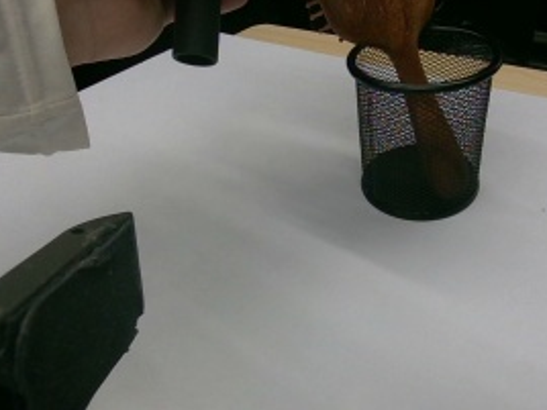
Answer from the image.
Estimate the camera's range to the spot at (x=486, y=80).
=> 23.3 cm from the camera.
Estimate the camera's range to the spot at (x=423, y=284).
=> 24.8 cm from the camera.
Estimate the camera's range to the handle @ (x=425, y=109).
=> 23.5 cm from the camera.
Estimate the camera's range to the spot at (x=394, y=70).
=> 27.3 cm from the camera.
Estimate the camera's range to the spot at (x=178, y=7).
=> 23.0 cm from the camera.
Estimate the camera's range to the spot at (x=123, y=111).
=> 48.9 cm from the camera.
